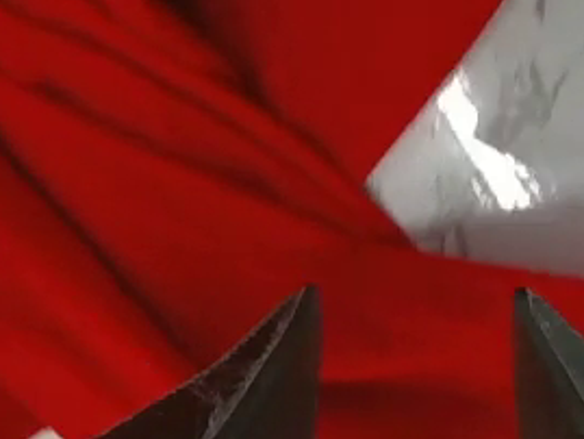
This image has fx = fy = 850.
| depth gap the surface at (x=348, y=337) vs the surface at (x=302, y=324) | 71 mm |
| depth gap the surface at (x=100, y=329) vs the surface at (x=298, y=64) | 29 mm |
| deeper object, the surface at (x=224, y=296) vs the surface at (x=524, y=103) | the surface at (x=224, y=296) |
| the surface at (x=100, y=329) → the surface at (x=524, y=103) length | 117 mm |
